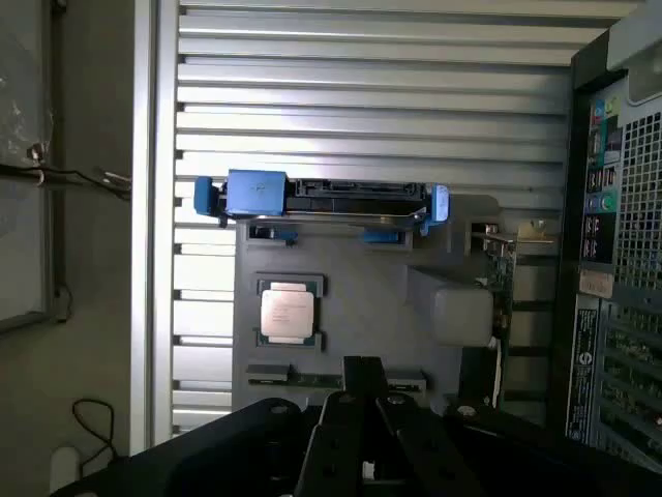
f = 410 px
From the look of it, the hard drive at column 341, row 199 is 18.9 cm from the camera.
Measured from the camera, the processor chip at column 288, row 312 is 32.7 cm away.
Relative to the camera, the ram at column 294, row 376 sits at a depth of 34.1 cm.
From the look of it, the spot at column 115, row 189 is 70.6 cm from the camera.
Comparing how far the spot at column 37, row 56 and the spot at column 190, row 246 are from the camera, the nearer is the spot at column 190, row 246.
